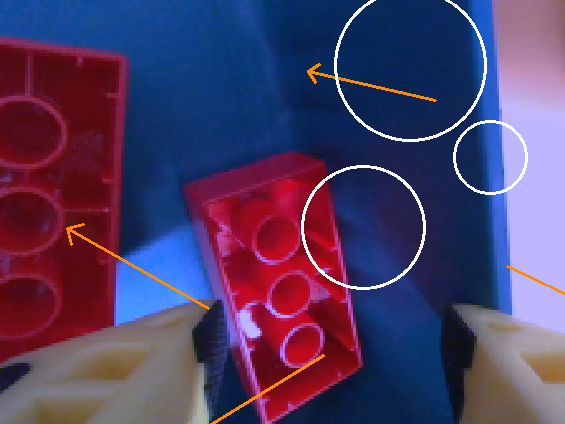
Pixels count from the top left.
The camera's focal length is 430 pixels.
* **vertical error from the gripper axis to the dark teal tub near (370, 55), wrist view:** up: 53 mm
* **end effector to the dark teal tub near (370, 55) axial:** 22 mm
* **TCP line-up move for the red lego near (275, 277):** left: 15 mm, then up: 0 mm
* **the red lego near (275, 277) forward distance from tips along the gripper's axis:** 15 mm
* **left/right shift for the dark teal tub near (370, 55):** right: 7 mm
